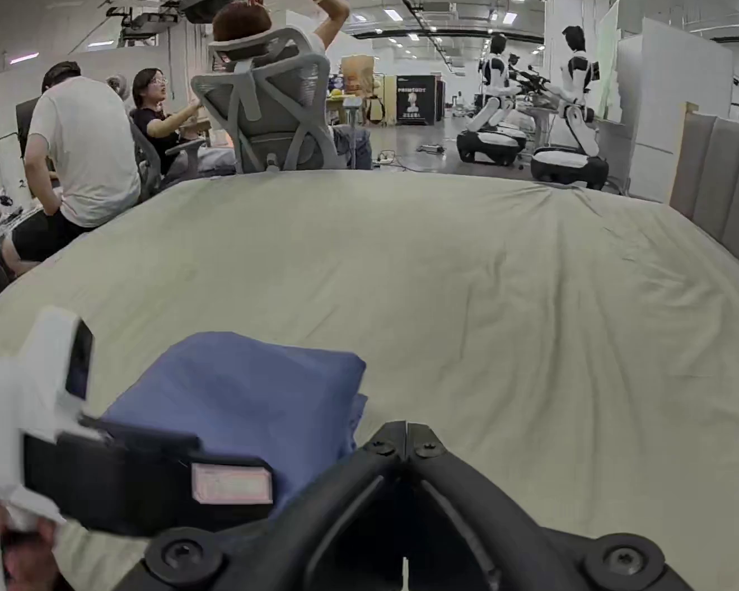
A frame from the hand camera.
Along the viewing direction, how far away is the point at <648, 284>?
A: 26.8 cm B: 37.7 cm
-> B
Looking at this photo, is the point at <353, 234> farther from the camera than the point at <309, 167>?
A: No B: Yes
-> A
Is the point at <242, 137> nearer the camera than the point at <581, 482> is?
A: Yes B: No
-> B
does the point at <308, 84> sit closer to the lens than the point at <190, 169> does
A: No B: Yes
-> B
